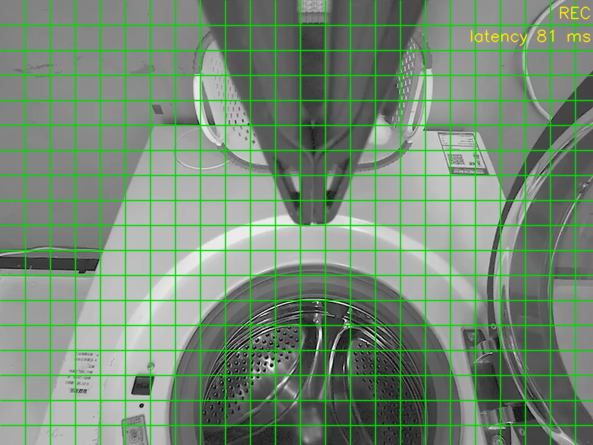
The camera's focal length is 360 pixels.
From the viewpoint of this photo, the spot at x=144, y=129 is 72.1 centimeters away.
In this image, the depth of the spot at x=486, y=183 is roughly 58.4 centimeters.
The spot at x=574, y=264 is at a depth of 32.3 centimeters.
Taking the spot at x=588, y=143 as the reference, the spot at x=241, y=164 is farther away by 30.0 centimeters.
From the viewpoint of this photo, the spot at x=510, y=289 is 30.1 centimeters away.
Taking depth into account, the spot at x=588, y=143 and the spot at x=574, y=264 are 11.3 centimeters apart.
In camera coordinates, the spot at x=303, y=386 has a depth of 70.5 centimeters.
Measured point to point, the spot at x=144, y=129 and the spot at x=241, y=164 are 27.1 centimeters apart.
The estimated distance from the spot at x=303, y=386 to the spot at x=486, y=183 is 50.4 centimeters.
